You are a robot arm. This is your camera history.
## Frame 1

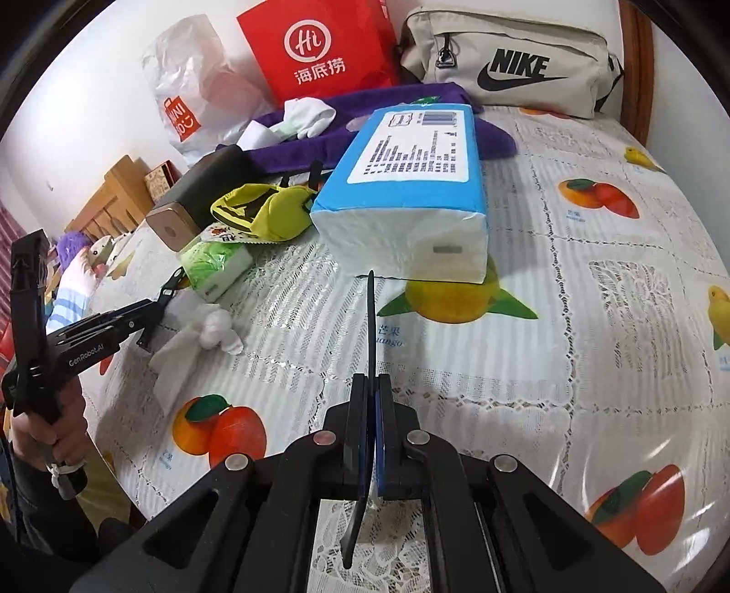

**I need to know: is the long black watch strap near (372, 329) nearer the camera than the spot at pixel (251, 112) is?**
yes

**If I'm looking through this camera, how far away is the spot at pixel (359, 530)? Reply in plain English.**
Looks like 9.5cm.

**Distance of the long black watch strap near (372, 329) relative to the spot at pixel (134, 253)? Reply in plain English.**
~44.3cm

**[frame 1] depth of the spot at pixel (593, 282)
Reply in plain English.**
Maybe 13.1cm.

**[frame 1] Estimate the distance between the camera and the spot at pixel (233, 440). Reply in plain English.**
The camera is 13.4cm from the spot at pixel (233, 440).

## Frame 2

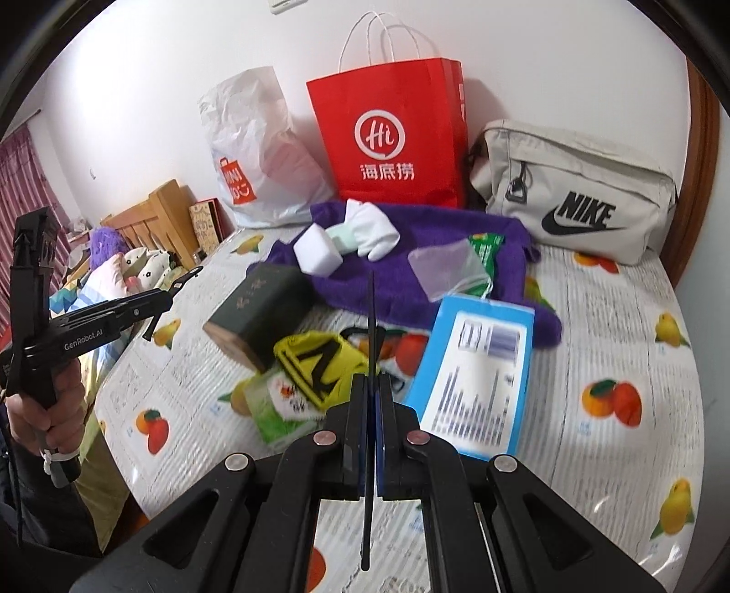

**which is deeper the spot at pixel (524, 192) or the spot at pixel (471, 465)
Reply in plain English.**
The spot at pixel (524, 192) is farther.

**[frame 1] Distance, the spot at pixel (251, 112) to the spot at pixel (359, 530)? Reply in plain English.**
60.6cm or so.

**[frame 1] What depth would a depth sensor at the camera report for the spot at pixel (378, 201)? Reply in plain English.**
Approximately 12.5cm.

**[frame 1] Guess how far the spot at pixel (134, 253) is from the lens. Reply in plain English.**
It's about 33.1cm away.

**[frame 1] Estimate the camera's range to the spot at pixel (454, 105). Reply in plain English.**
Close to 18.0cm.

